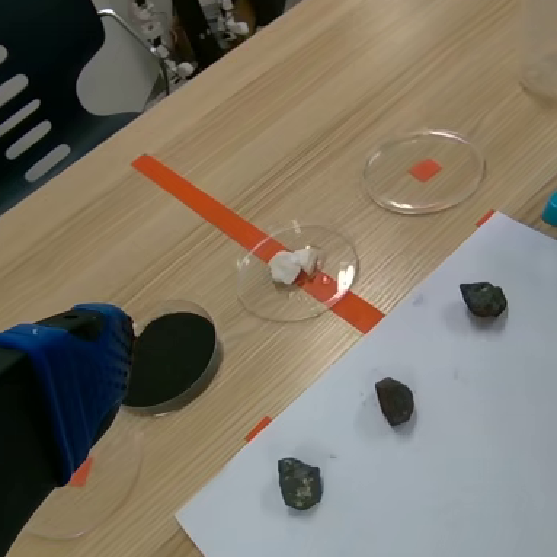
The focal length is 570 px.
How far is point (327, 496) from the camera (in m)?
0.313
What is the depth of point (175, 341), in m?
0.401
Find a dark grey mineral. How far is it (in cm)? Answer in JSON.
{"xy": [485, 300], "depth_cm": 34.2}
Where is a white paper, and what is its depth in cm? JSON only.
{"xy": [473, 537], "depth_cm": 28.2}
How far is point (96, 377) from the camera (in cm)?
10.4
